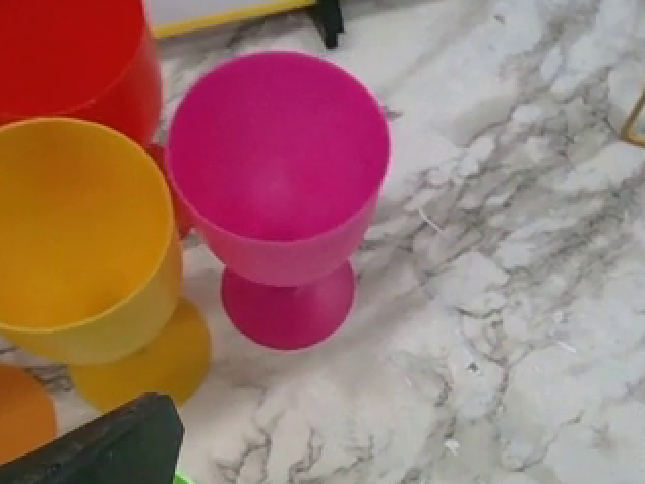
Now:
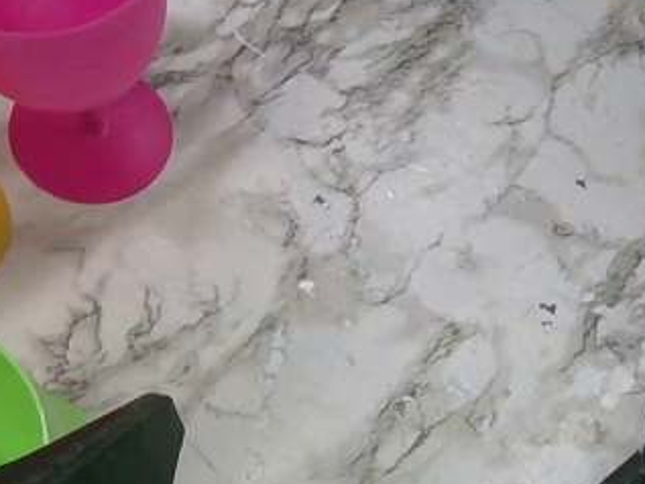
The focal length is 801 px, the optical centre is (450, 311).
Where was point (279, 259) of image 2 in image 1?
[431, 417]
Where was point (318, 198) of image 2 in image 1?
[472, 365]
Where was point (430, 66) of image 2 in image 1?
[588, 253]
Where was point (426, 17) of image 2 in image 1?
[590, 208]
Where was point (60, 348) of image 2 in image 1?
[232, 473]
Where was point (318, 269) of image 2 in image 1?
[464, 431]
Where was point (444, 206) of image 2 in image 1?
[587, 385]
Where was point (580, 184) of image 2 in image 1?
out of view
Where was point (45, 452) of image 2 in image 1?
on the gripper
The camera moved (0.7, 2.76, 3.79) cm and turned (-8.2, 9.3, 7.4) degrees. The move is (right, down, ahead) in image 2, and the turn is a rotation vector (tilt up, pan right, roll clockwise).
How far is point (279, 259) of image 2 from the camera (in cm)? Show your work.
Match in image 1: (431, 417)
Lens distortion: small
Corrected for the turn = (431, 417) rotated by (8.2, -9.3, -7.4) degrees = (307, 313)
Shift in y = 313 - 259 = 54 px
Pixels from centre = 313 - 311 = 2 px
Depth = (focal length · move down - pixels from centre · move ahead) / shift = (801 · 2.76 - 2 · 3.79) / 54 = (2210.76 - 7.58) / 54 = 2203.18 / 54 = 40.8 cm
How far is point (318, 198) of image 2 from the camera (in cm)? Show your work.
Match in image 1: (472, 365)
Lens distortion: small
Corrected for the turn = (472, 365) rotated by (8.2, -9.3, -7.4) degrees = (341, 255)
Shift in y = 255 - 198 = 57 px
Pixels from centre = 255 - 311 = -56 px
Depth = (focal length · move down - pixels from centre · move ahead) / shift = (801 · 2.76 - (-56) · 3.79) / 57 = (2210.76 - (-212.24)) / 57 = 2423 / 57 = 42.5 cm
